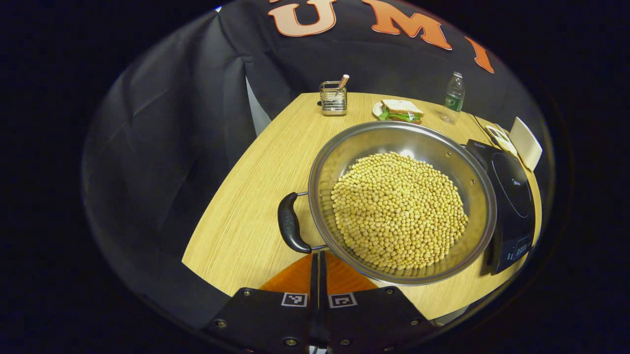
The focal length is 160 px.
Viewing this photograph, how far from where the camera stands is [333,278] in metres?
0.087

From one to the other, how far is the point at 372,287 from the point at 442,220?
0.574 ft

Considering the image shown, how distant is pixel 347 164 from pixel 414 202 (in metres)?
0.127

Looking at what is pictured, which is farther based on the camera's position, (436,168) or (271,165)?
(271,165)

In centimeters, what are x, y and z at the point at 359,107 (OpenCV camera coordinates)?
(14.0, -25.5, 43.6)

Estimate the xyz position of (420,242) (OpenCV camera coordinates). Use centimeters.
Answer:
(13.7, 9.4, 15.3)

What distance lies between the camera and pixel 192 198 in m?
0.510

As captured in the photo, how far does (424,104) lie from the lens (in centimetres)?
43.6

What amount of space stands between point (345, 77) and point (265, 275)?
1.506 ft

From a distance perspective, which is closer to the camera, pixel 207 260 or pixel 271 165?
pixel 207 260

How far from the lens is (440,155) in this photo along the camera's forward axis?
0.215 meters

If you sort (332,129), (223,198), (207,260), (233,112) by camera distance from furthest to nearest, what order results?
(233,112) → (332,129) → (223,198) → (207,260)

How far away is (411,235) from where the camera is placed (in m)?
0.162

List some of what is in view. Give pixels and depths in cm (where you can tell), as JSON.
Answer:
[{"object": "wooden table", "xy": [246, 211], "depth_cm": 24.3}, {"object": "black induction cooktop", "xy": [512, 196]}, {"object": "sandwich", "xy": [401, 109], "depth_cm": 32.3}, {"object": "steel pot", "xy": [472, 172]}, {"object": "water bottle", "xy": [453, 91]}, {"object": "wire cutlery holder", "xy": [333, 92]}]

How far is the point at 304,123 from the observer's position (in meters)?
0.404

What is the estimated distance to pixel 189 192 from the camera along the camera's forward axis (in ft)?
1.613

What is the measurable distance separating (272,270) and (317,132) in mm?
340

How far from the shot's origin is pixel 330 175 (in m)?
0.222
